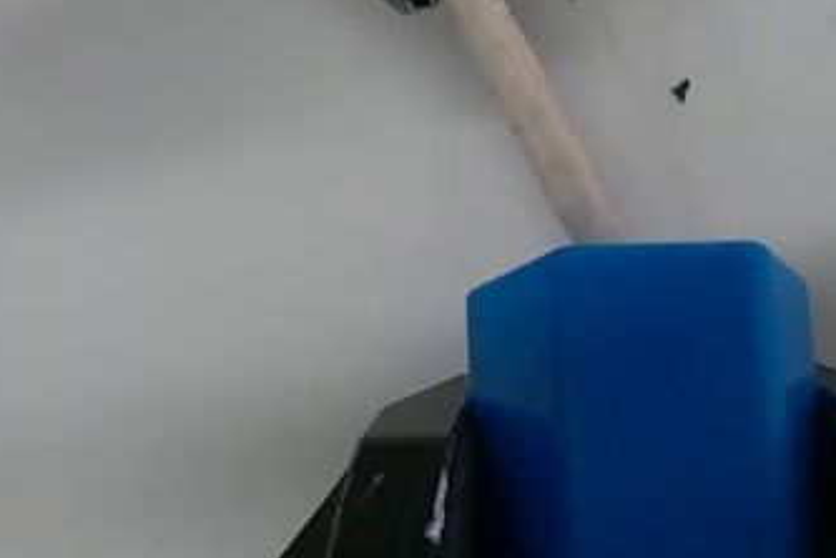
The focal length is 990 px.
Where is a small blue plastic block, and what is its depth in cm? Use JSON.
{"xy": [641, 373], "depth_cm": 7.6}
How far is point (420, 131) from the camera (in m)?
0.098
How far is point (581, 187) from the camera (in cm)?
9.3
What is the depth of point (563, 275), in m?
0.078
